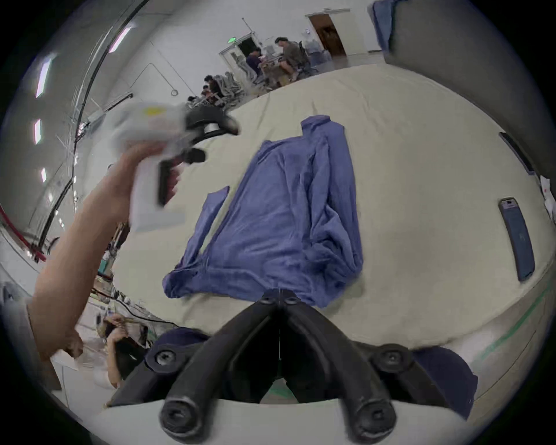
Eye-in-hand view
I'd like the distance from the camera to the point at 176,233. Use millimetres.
around 466 mm
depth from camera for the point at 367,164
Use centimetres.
around 28.1 cm
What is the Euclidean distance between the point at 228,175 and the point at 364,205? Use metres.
around 0.406 m
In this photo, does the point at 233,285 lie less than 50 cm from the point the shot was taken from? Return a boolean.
true
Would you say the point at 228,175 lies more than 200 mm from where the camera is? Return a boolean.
true
